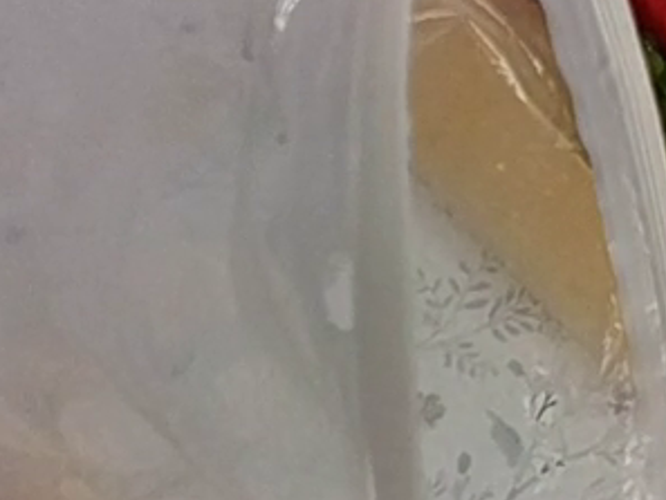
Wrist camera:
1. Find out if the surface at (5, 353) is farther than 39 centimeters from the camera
nope
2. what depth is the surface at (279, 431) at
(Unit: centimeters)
29.2 centimeters
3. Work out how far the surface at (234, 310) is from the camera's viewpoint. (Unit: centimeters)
29.3 centimeters
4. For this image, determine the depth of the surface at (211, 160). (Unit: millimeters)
301 millimeters
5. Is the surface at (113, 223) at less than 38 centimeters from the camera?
yep
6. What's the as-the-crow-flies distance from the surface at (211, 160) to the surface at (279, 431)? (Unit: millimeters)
109 millimeters
